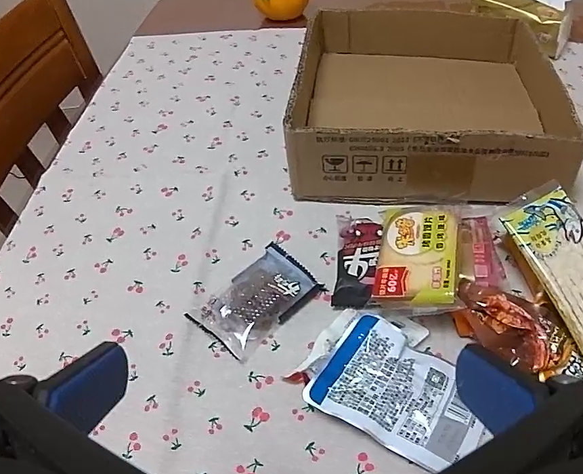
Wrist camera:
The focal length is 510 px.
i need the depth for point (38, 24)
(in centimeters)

Its depth is about 56.5 cm.

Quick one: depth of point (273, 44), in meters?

The depth is 0.629 m.

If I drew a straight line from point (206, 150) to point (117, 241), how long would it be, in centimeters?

13.2 cm or so.

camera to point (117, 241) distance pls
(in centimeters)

I'd say 42.3 cm.

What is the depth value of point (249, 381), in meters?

Its depth is about 0.332 m.

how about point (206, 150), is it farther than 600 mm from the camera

Nope.

